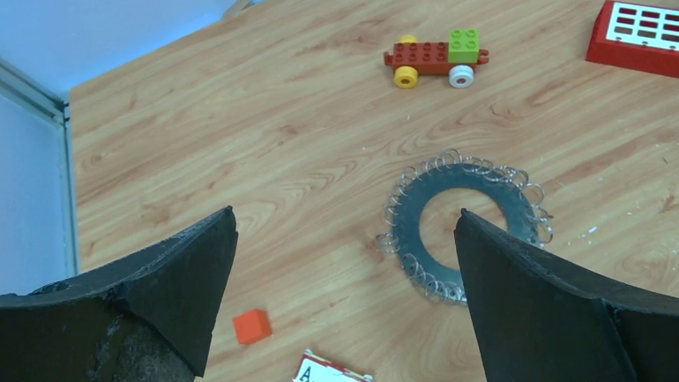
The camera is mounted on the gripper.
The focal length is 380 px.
the red block @ (646, 37) axial distance ahead of gripper: 28.0 centimeters
the red block @ (646, 37) L-R distance from jaws: right by 31.3 centimeters
